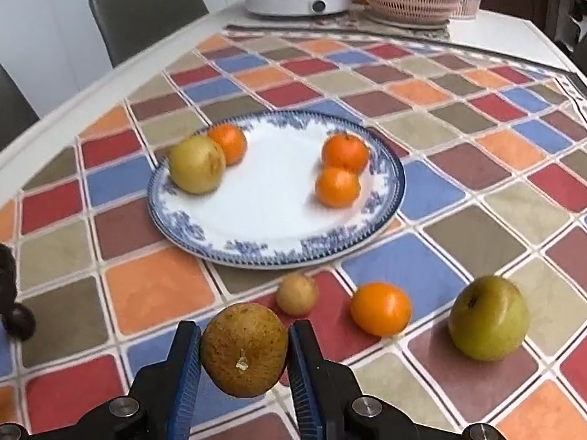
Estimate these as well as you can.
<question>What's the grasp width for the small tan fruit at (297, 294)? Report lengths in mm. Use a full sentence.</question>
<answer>The estimated width of the small tan fruit at (297, 294) is 26 millimetres.</answer>
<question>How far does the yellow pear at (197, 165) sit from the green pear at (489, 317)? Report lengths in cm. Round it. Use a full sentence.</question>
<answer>Measured point to point, the green pear at (489, 317) and the yellow pear at (197, 165) are 24 centimetres apart.</answer>
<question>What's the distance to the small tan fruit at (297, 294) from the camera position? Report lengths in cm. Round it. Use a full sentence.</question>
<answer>The small tan fruit at (297, 294) is at a depth of 23 centimetres.</answer>
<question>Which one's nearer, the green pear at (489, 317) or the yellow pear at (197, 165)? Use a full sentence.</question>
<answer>In the depth comparison of the green pear at (489, 317) and the yellow pear at (197, 165), the closer one is the green pear.</answer>
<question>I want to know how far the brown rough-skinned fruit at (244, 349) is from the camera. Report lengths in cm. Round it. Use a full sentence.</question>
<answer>The estimated depth of the brown rough-skinned fruit at (244, 349) from the camera is 11 centimetres.</answer>
